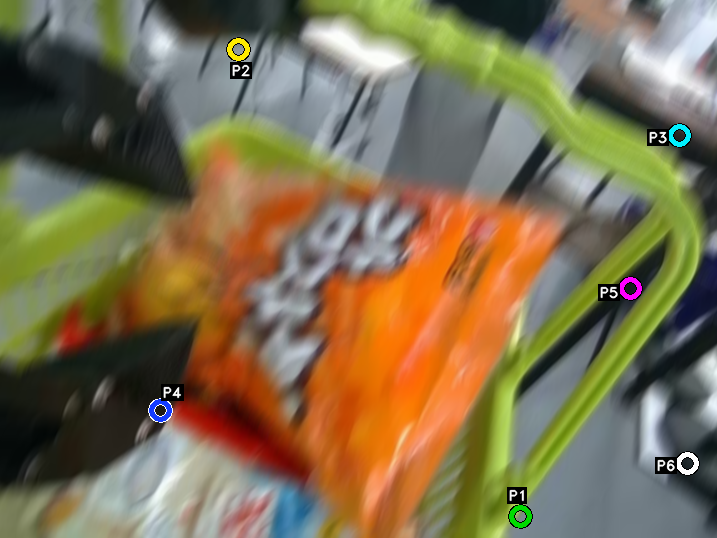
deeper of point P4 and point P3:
point P3
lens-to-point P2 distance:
269.1 centimeters
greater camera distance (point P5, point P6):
point P6
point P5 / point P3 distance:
36.7 centimeters
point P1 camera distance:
130.4 centimeters
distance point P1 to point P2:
256.1 centimeters
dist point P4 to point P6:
194.0 centimeters
